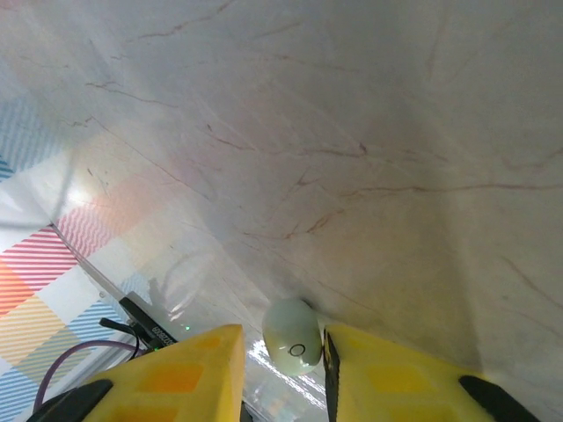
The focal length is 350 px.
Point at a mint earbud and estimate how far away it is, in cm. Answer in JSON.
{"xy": [293, 337], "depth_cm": 8.6}
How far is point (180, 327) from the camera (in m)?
0.265
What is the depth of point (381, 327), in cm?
7.6
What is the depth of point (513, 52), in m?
0.033
